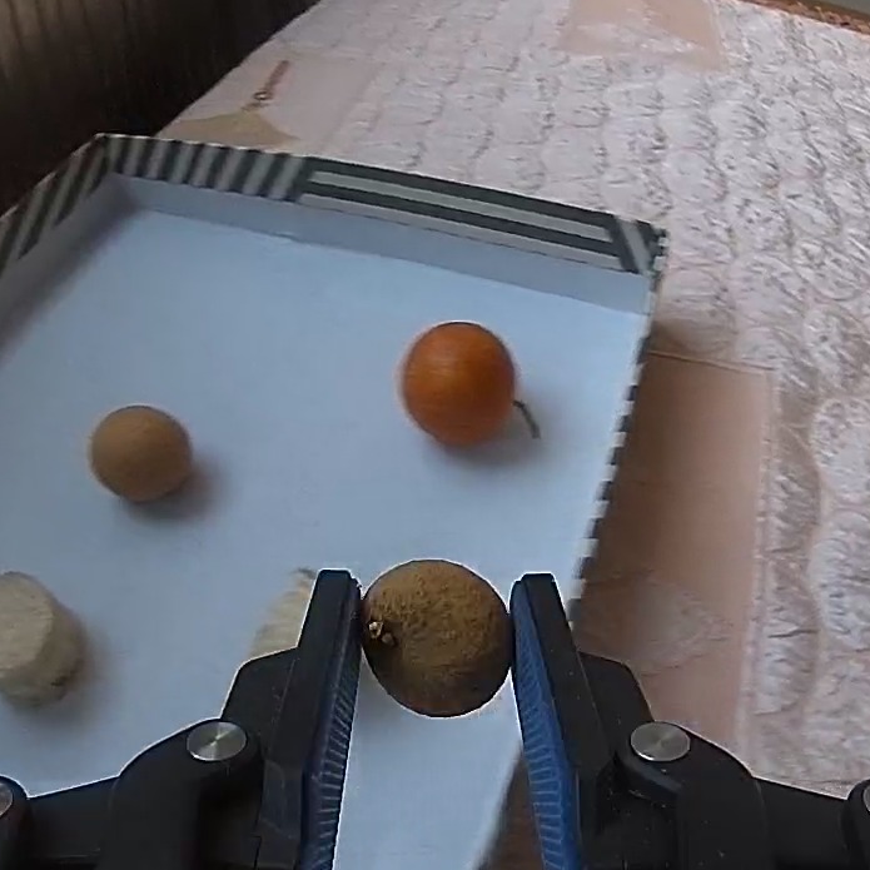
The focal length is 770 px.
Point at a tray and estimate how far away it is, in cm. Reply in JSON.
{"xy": [255, 296], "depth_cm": 26.2}
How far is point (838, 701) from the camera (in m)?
0.164
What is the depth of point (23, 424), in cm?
22.6
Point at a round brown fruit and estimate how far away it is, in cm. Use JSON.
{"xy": [138, 448], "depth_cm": 19.1}
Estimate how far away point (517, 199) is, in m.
0.240
